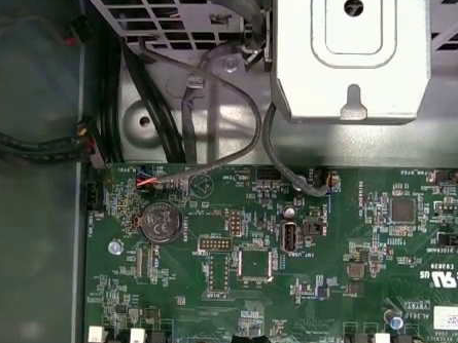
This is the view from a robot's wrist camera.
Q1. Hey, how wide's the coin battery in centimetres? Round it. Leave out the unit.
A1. 2

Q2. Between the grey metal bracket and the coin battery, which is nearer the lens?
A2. grey metal bracket

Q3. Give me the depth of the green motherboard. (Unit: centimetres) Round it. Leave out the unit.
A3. 21

